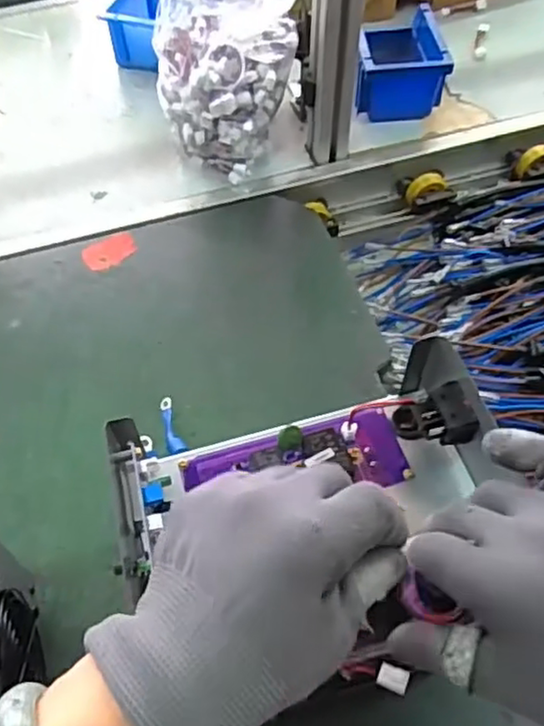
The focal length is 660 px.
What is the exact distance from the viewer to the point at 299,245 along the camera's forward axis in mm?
722

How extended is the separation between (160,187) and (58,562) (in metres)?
0.451

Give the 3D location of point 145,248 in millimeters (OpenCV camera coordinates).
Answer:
(-137, -123, 712)

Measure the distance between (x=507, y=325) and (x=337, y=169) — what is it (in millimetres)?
257

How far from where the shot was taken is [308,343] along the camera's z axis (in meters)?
0.647

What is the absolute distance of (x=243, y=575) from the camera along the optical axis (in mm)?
238

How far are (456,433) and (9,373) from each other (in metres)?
0.437

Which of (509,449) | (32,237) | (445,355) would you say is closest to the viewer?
(509,449)

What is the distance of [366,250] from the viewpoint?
30.82 inches

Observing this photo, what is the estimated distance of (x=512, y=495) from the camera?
0.314 meters

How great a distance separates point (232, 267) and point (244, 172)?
0.428 feet

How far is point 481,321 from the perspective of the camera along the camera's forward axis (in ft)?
2.321

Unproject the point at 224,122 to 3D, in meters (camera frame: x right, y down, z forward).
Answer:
(-0.052, -0.256, 0.715)

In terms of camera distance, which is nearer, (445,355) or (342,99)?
(445,355)

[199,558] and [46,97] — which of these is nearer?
[199,558]

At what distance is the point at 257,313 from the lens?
671 millimetres

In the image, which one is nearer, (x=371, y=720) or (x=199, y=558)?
(x=199, y=558)

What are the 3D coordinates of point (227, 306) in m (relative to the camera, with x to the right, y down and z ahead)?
(-0.046, -0.057, 0.675)

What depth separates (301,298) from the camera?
2.230ft

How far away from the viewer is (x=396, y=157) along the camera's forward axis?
803 mm

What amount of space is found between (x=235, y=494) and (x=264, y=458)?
5.13 inches

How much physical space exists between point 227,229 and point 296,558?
552 millimetres

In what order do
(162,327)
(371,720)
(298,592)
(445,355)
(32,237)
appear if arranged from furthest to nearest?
(32,237) → (162,327) → (371,720) → (445,355) → (298,592)
